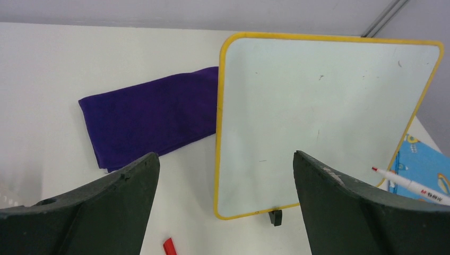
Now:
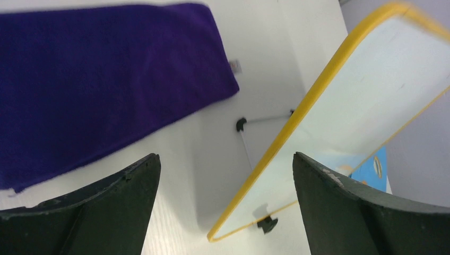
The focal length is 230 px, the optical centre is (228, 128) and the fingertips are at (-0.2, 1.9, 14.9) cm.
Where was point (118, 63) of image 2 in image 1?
[163, 106]
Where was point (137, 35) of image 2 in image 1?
[174, 90]
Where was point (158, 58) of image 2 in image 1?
[187, 101]
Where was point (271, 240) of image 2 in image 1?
[282, 232]
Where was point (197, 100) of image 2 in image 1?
[214, 125]
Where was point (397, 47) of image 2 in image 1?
[265, 51]
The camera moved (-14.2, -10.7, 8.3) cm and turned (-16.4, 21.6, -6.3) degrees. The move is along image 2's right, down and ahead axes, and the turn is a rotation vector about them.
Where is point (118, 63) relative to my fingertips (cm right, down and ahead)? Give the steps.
Match in image 1: (163, 106)
Lens distortion: small
Corrected for the turn = (163, 106) rotated by (16.4, -21.6, 6.3) degrees = (48, 6)
Shift in x = 48 - 118 = -70 px
Pixels from centre = 48 - 228 = -180 px
Depth = (focal length * move right - pixels from centre * move ahead) / shift = (230 * (-14.2) - (-180) * 8.3) / (-70) = (-3266 - (-1494)) / (-70) = -1772 / (-70) = 25.3 cm
Right of the camera ~ -12.3 cm
Down from the camera ~ -7.2 cm
Offset = (right, down, depth) - fingertips = (-12.3, -7.2, 25.3) - (-0.2, 1.9, 14.9) = (-12.1, -9.1, 10.4) cm
Would the fingertips close on that exact spot? no
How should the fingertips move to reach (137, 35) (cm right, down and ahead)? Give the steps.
Match in image 1: (174, 90)
Lens distortion: small
Corrected for the turn = (174, 90) rotated by (16.4, -21.6, 6.3) degrees = (65, -13)
Shift in x = 65 - 137 = -72 px
Pixels from centre = 65 - 228 = -163 px
Depth = (focal length * move right - pixels from centre * move ahead) / shift = (230 * (-14.2) - (-163) * 8.3) / (-72) = (-3266 - (-1352.9)) / (-72) = -1913.1 / (-72) = 26.6 cm
Right of the camera = (x - centre x) * depth / focal length = (137 - 228) * 26.6 / 230 = -10.5 cm
Down from the camera = (y - centre y) * depth / focal length = (35 - 128) * 26.6 / 230 = -10.8 cm
Offset = (right, down, depth) - fingertips = (-10.5, -10.8, 26.6) - (-0.2, 1.9, 14.9) = (-10.3, -12.7, 11.7) cm
Would the fingertips close on that exact spot? no
